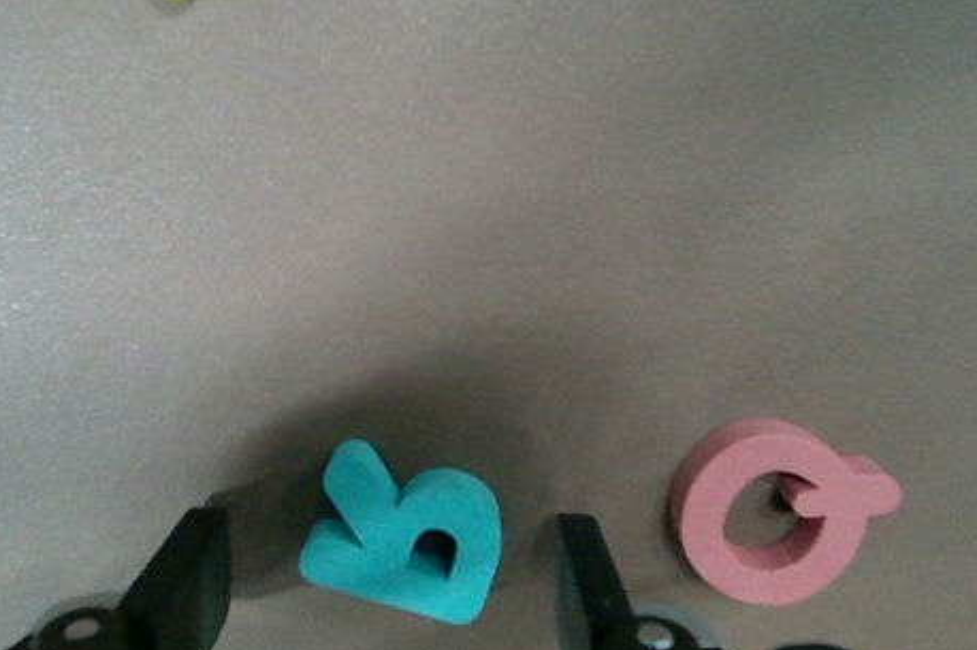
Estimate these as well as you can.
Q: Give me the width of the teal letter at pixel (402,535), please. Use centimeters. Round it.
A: 3 centimeters
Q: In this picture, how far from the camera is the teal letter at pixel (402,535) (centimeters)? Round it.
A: 14 centimeters
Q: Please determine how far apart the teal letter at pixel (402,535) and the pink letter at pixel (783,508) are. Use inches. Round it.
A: 3 inches
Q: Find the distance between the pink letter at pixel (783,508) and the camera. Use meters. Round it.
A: 0.15 meters
